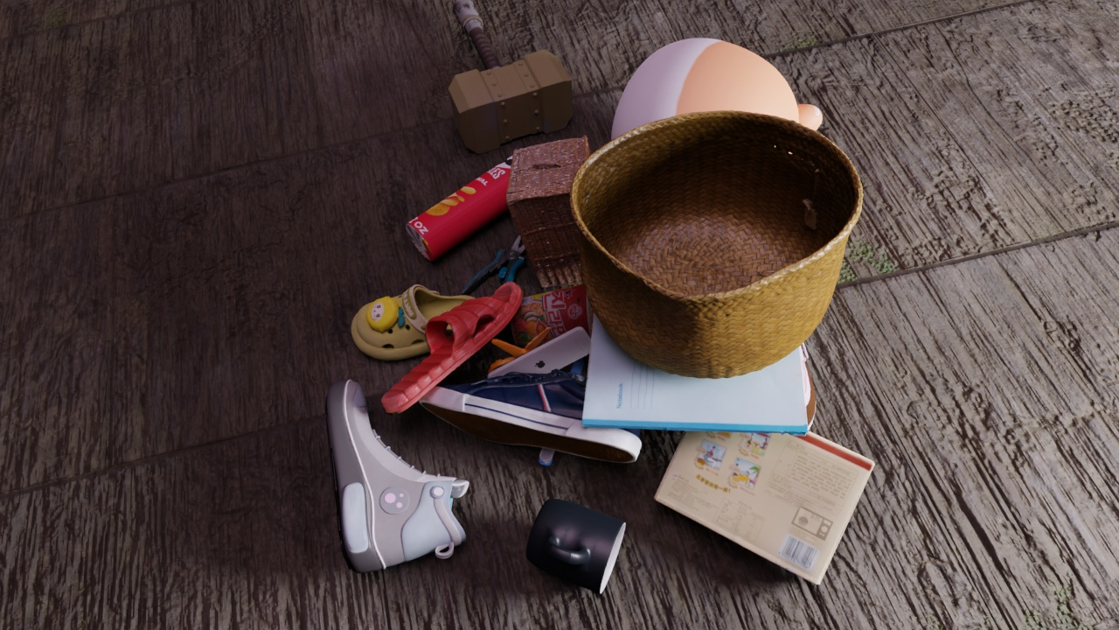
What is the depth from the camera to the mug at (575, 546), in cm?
91.2
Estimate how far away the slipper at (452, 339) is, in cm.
103.9
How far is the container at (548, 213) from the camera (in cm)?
112.7
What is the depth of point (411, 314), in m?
1.07
